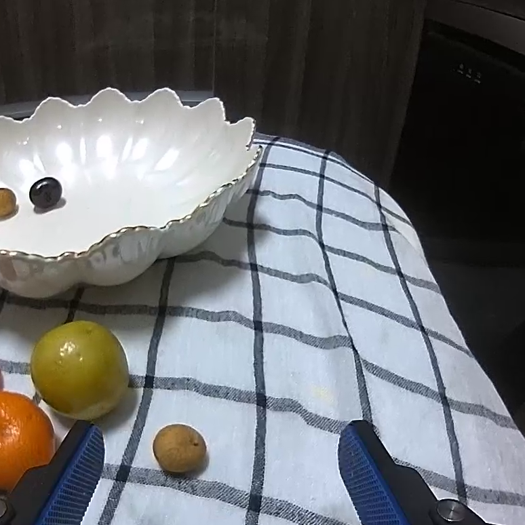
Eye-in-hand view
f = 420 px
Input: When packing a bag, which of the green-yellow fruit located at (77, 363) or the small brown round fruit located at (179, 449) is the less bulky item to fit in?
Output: the small brown round fruit
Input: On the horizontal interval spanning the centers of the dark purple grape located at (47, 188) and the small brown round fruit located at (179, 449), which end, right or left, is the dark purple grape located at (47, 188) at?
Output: left
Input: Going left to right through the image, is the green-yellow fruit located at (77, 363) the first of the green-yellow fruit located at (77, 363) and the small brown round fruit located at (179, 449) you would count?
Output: yes
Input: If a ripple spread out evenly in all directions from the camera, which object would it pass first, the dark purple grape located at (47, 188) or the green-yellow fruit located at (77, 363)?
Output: the green-yellow fruit
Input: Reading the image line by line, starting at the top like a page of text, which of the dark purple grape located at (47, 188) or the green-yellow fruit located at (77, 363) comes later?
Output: the green-yellow fruit
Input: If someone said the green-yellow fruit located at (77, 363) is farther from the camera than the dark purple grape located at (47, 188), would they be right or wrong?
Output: wrong
